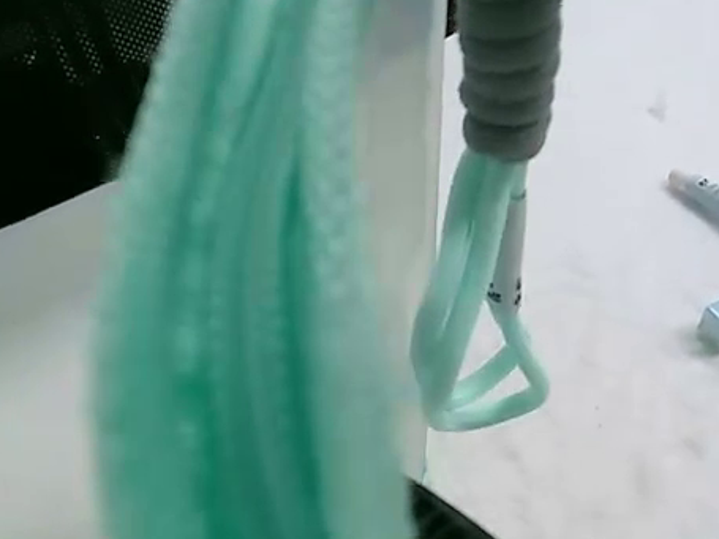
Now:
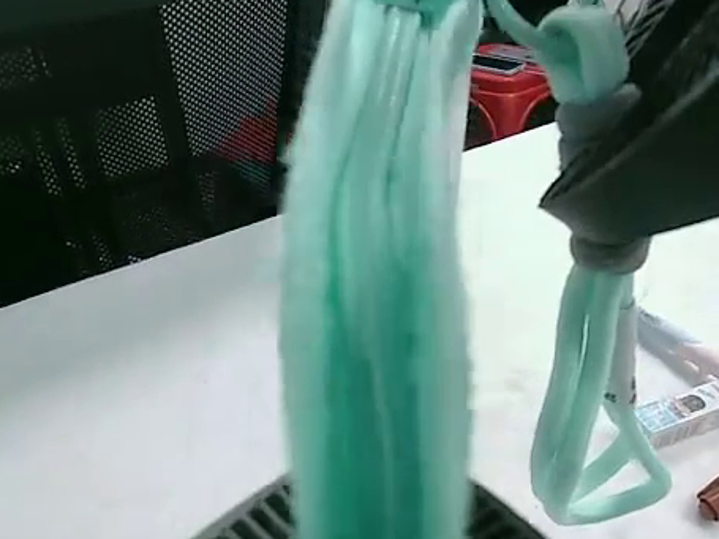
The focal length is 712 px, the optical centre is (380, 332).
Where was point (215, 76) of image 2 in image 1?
out of view
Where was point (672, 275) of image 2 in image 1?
out of view
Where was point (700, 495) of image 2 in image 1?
out of view
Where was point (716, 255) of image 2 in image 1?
out of view
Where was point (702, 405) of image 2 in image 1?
out of view
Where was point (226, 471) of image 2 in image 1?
hidden
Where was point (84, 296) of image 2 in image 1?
[112, 199]
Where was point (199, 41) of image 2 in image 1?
out of view
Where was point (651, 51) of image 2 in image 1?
out of view
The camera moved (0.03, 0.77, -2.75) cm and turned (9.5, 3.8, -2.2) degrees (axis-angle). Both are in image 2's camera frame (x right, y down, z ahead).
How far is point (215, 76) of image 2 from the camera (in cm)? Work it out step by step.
Match in image 1: out of view, so can't triangulate
Depth: about 48.1 cm
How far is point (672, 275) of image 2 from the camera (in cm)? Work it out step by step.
Match in image 1: out of view, so can't triangulate
Depth: about 45.3 cm
